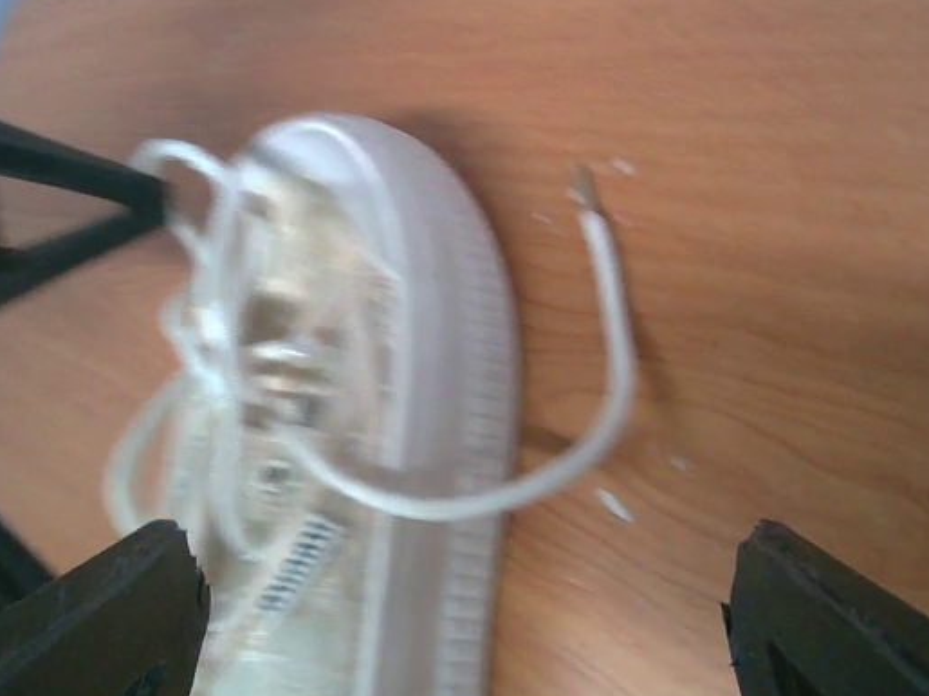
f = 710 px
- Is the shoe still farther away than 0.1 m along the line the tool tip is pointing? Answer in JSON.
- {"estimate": false}
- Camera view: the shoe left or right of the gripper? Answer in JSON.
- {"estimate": "left"}
